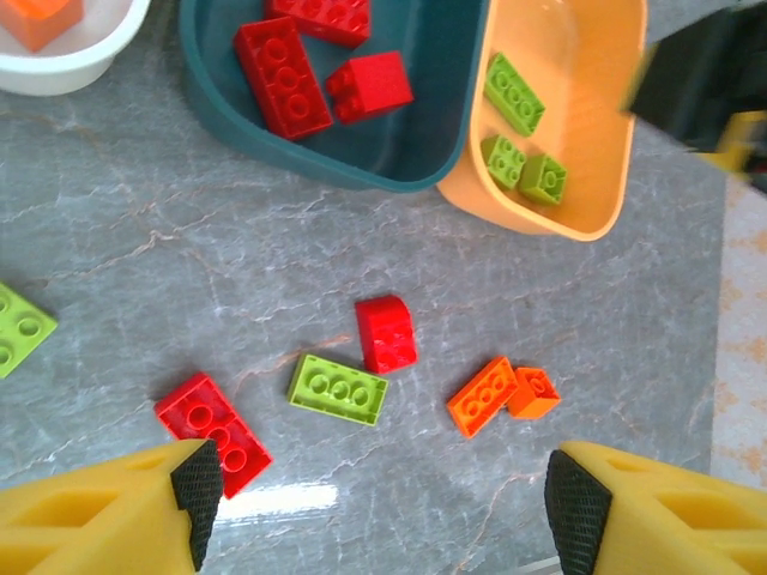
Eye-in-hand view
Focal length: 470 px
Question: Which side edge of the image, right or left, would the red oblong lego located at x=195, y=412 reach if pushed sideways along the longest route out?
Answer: right

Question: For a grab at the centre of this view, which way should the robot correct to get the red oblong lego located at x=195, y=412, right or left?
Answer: left

